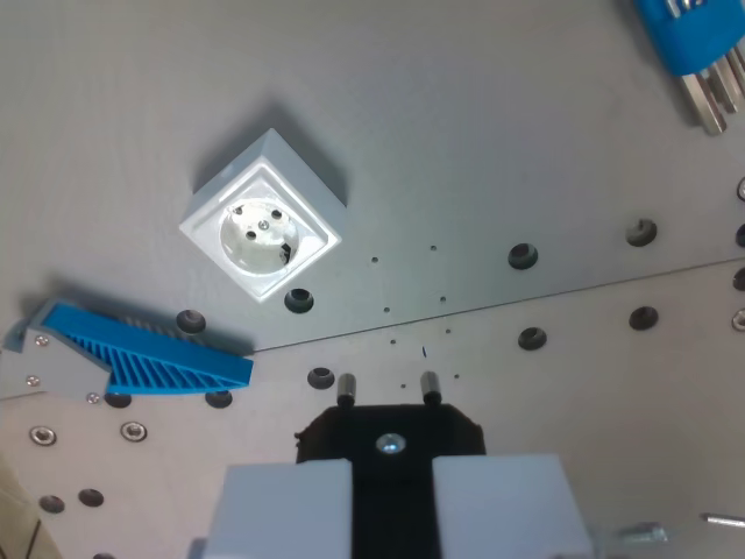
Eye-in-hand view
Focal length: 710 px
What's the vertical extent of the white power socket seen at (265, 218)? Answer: about 5.2 cm
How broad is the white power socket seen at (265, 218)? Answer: about 7.2 cm
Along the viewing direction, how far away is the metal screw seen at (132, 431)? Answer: about 49.2 cm
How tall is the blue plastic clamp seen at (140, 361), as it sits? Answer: about 3.5 cm
